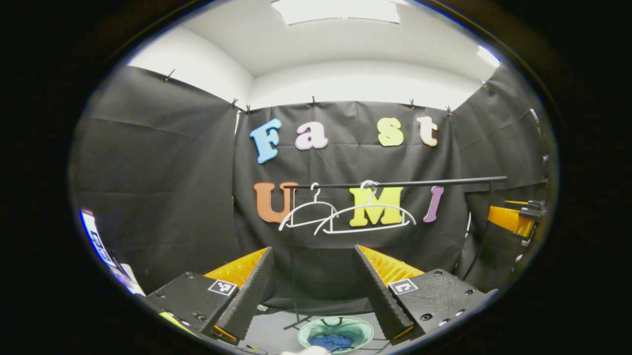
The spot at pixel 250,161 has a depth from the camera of 1012 mm.
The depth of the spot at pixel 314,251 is 893 mm.
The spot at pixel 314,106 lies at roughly 1003 mm from the camera.
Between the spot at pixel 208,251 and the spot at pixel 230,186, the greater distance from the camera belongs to the spot at pixel 230,186.
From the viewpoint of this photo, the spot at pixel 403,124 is 875 mm away.
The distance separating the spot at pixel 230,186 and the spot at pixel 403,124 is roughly 1243 mm.
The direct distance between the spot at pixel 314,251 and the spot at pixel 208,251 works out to 660 mm.
